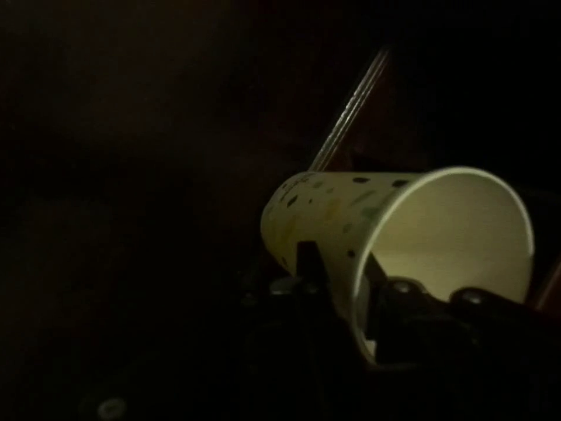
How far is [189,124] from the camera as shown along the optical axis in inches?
8.11

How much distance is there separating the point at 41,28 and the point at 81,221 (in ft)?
0.262

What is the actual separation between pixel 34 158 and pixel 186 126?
6.7cm

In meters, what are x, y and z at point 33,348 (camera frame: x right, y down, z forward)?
(-0.113, 0.063, 0.191)

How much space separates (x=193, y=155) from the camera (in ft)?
0.693

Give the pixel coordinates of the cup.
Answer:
[325,205]

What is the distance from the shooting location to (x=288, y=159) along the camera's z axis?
0.245m

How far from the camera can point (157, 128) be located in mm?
197

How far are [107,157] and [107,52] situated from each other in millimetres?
44

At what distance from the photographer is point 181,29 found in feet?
0.631

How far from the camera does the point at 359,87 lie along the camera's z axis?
25.8cm

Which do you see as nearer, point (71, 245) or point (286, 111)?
point (71, 245)

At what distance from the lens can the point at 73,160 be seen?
0.592 feet

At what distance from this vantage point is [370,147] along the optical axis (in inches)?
10.69

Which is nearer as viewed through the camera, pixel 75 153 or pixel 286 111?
pixel 75 153

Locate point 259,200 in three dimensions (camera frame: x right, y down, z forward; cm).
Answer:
(-1.2, -0.6, 24.0)

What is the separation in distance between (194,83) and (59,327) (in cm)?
13.1

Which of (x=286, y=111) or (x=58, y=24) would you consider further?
(x=286, y=111)
